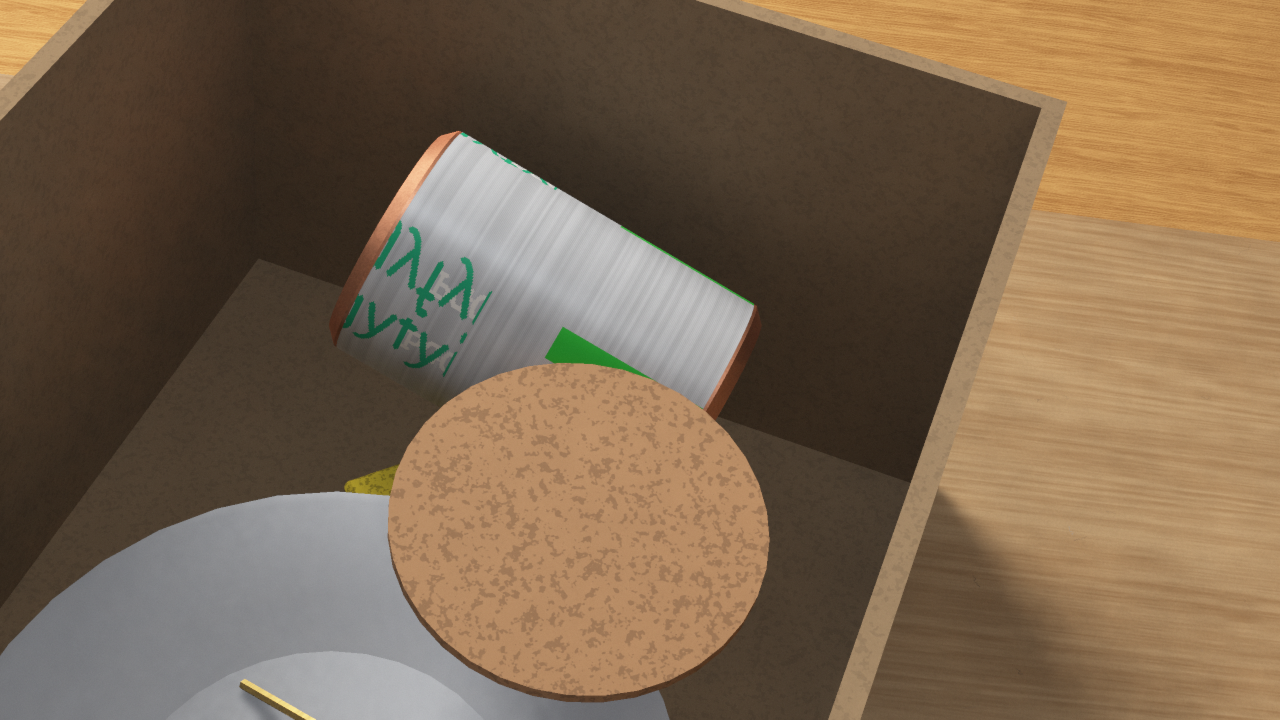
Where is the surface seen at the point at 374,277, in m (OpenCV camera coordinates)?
(-0.074, -0.023, 0.565)

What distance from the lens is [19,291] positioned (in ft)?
1.83

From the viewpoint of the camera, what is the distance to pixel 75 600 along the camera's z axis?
0.55 meters

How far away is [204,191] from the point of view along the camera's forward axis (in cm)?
65.9

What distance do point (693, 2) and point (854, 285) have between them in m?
0.11

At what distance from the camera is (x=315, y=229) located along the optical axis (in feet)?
2.32

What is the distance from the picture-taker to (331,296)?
719mm

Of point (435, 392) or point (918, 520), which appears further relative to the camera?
point (435, 392)

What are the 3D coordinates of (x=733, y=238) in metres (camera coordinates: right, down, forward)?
(0.030, -0.039, 0.642)

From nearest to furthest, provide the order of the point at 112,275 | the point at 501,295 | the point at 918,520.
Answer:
the point at 918,520 < the point at 501,295 < the point at 112,275

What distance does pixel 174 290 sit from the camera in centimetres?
66.2

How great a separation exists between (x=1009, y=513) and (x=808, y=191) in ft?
0.48

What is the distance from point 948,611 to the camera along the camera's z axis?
65.8 cm

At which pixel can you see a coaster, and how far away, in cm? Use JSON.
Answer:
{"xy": [577, 532], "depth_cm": 53.2}

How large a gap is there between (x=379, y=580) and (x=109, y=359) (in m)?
0.13

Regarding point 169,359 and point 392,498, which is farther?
point 169,359

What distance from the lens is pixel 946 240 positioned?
24.13 inches

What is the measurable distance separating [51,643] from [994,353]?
0.36 meters
